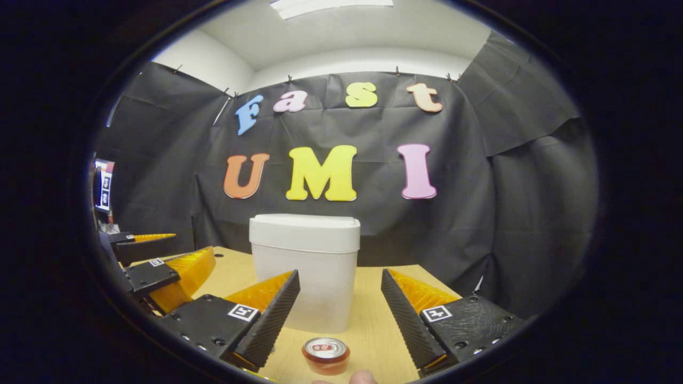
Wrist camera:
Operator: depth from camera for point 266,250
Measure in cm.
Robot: ~25.7cm
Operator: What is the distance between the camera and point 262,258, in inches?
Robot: ~10.1in
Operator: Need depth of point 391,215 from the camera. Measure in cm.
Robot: ~72.5cm
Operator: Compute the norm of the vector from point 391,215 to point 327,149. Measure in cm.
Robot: ~47.5cm
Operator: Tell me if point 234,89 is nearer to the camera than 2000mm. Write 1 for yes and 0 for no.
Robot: 1
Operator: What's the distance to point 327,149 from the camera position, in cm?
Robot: ~81.5cm
